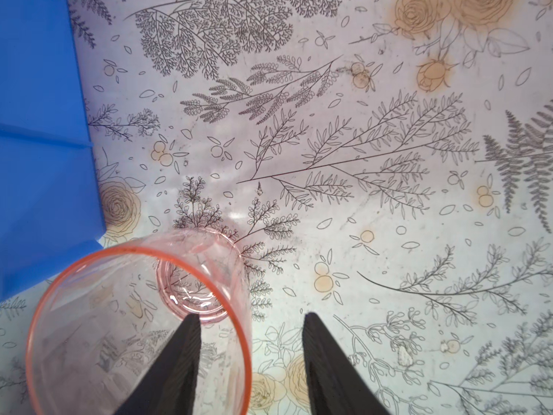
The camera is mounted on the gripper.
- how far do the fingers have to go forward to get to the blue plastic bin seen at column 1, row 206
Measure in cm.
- 2.7cm
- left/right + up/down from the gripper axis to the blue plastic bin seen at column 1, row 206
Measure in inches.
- left by 4.0in, up by 1.4in
